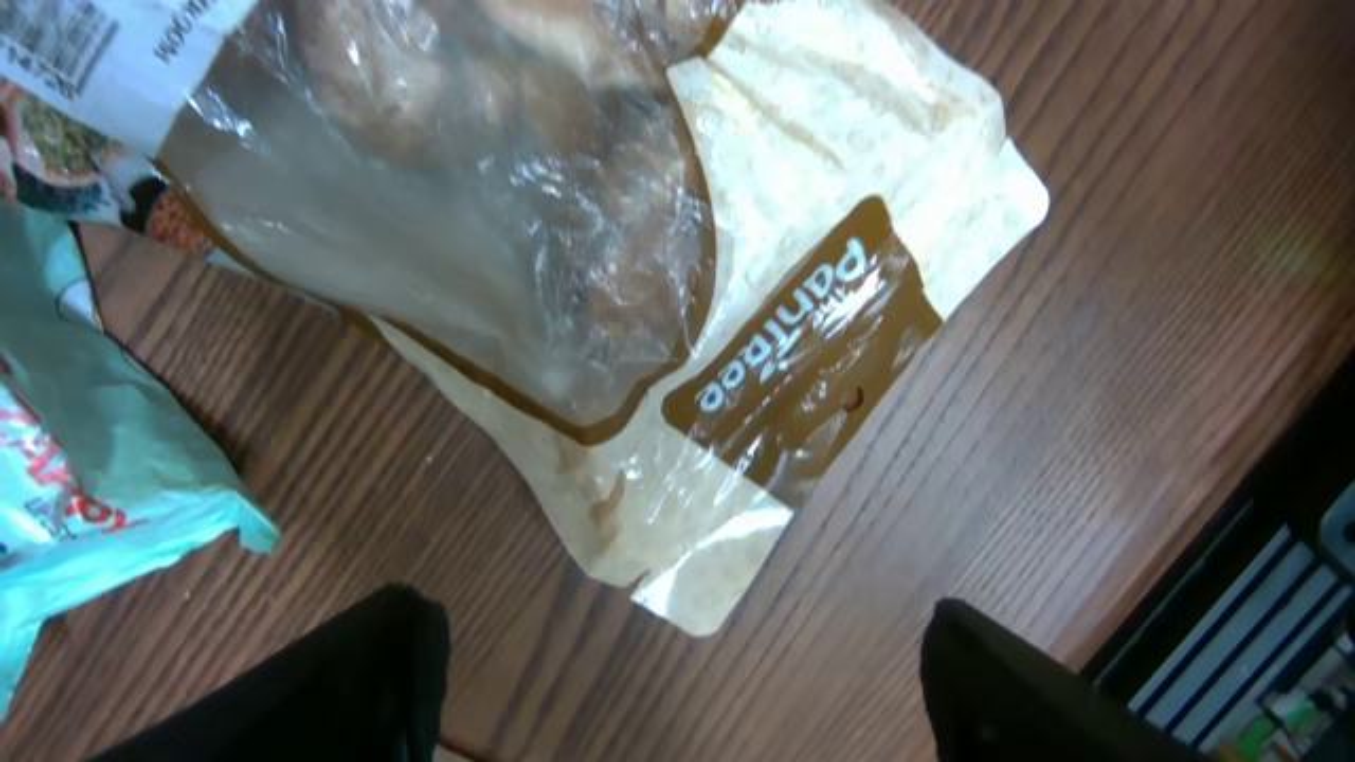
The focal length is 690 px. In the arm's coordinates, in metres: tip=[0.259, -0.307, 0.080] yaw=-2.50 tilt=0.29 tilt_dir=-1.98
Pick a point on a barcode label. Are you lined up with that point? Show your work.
Barcode label: pixel (58, 60)
Going straight down, the gripper lands at: (591, 410)
Error right in the picture ≈ -0.080 m
Error up in the picture ≈ 0.075 m
Picture right, in the arm's axes = (cos(yaw), sin(yaw)) = (cos(-2.50), sin(-2.50)) = (-0.801, -0.598)
Picture up, in the arm's axes = (-sin(yaw), cos(yaw)) = (0.598, -0.801)
Move = error right * picture right + error up * picture up = -0.080 * (-0.801, -0.598) + 0.075 * (0.598, -0.801) = (0.109, -0.012) m
Goal = tip + move = (0.259, -0.307) + (0.109, -0.012) = (0.368, -0.319) m
Distance to move = sqrt(0.109^2 + (-0.012)^2) = 0.110 m
Lined up (within 0.02 m)? 0.110 >= 0.02, so no
